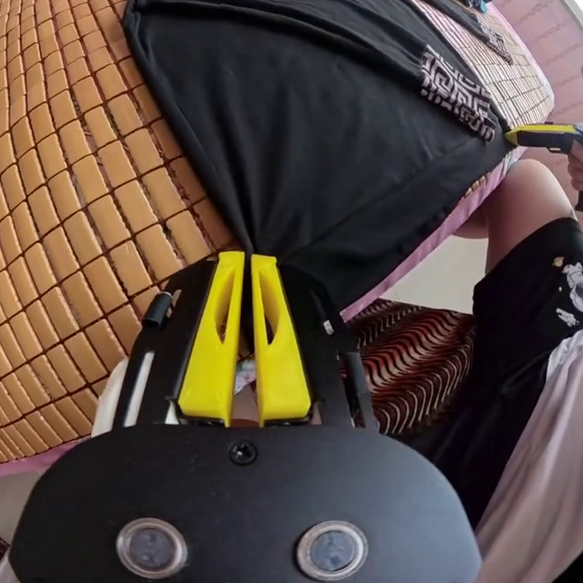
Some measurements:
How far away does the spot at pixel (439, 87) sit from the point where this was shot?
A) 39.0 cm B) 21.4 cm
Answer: B
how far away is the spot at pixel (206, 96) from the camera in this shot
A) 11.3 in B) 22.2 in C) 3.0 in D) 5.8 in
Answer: D
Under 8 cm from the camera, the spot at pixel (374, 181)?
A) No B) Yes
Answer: A
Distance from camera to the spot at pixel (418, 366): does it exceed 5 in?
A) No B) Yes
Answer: B
